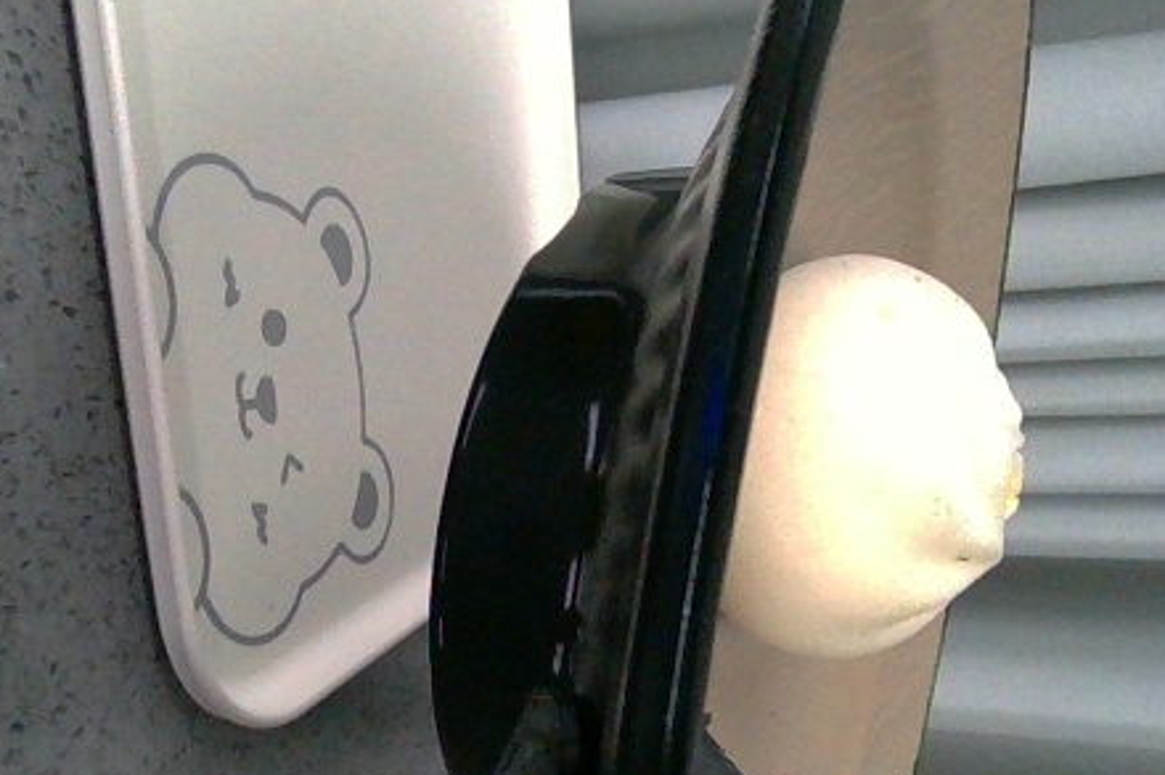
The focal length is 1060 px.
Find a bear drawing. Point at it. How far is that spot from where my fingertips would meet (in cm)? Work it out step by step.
Where the fingertips would meet: pixel (573, 723), depth ≈ 10.0 cm
Bear drawing: pixel (287, 488), depth ≈ 26.0 cm
Ahead = object depth - fingertip depth = 26.0 - 10.0 = 16.0 cm
Right of the fingertips ≈ -5.8 cm
Down from the fingertips ≈ -2.2 cm
Straight-line distance = √(ahead² + right² + down²) = √(16.0² + (-5.8)² + (-2.2)²) = 17.2 cm
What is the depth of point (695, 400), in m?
0.072
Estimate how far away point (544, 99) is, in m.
0.432
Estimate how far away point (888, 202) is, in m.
0.186
